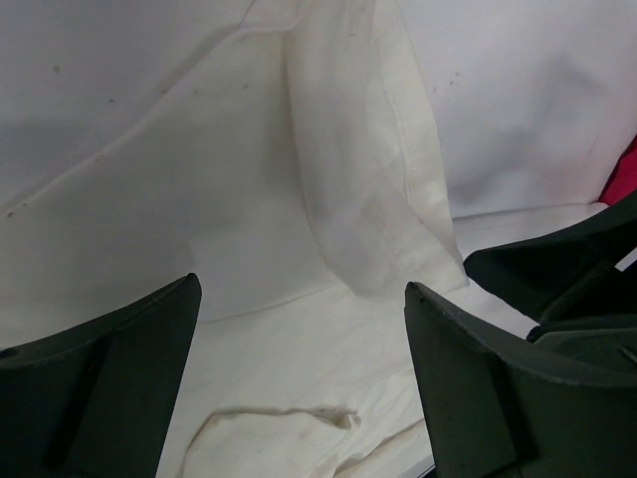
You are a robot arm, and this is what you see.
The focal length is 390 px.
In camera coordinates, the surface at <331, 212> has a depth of 203 millimetres.
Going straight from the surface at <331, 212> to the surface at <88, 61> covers 123 millimetres.
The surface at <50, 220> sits 126 millimetres from the camera.
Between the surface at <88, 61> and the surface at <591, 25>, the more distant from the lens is the surface at <591, 25>.
